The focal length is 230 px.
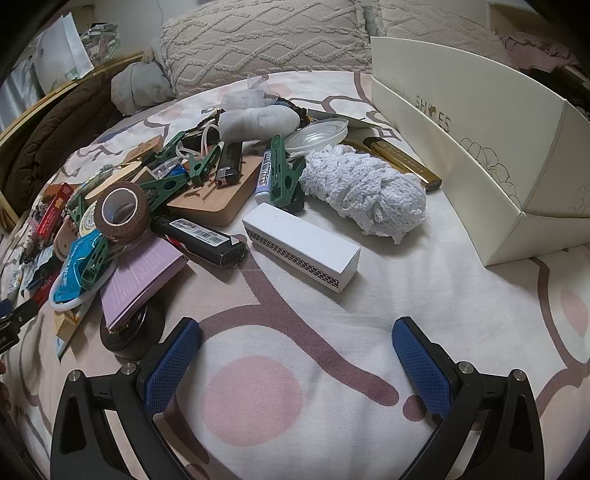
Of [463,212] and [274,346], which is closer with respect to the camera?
[274,346]

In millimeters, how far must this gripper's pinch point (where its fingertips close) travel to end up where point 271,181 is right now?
87

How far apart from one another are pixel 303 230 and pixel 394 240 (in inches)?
2.18

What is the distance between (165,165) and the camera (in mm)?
176

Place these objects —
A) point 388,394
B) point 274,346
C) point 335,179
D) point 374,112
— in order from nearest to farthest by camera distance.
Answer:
point 388,394
point 274,346
point 335,179
point 374,112

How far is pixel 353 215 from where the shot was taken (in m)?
0.124

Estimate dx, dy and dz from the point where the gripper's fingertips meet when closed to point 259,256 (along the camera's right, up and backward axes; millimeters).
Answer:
(-23, 36, -4)

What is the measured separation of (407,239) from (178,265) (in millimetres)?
136

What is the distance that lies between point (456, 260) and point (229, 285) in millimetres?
136

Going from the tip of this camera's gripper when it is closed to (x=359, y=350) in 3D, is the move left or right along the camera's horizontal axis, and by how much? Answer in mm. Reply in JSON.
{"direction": "right", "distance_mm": 27}

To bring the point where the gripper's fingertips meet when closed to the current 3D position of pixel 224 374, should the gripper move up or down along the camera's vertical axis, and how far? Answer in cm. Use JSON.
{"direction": "down", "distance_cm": 2.0}

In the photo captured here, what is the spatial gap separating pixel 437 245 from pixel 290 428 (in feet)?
0.419

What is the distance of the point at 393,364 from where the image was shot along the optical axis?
0.086 m

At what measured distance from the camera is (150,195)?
14.8 centimetres

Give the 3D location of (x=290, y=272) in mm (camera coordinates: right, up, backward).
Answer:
(-4, -10, -123)

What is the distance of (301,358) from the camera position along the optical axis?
9.4 centimetres

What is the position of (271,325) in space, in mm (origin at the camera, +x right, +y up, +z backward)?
(-12, -34, -106)

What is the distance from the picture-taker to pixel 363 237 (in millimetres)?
131

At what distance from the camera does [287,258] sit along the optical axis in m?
0.121

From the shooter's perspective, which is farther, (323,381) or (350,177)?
(350,177)

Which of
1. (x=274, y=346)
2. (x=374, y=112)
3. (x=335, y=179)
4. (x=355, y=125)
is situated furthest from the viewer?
(x=374, y=112)

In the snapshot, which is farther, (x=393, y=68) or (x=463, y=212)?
(x=393, y=68)

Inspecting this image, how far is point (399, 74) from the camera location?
0.172 meters

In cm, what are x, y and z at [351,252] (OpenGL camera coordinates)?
(2.5, 0.1, -10.3)

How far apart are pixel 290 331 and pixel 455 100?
18.6 cm

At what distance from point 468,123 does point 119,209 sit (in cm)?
24.7

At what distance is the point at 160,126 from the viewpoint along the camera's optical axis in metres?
0.331
